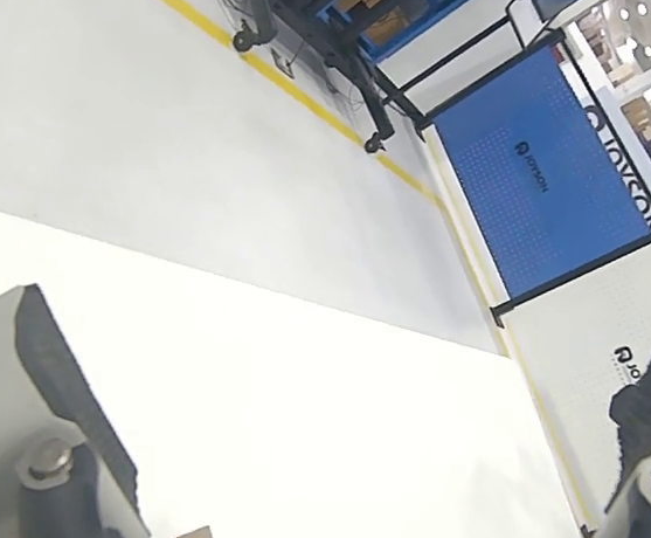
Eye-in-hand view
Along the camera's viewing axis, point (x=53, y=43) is 1.36 m out.
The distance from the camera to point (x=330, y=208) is 2.22 m.
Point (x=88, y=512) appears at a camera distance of 0.07 m.
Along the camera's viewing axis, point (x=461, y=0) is 3.20 m out.
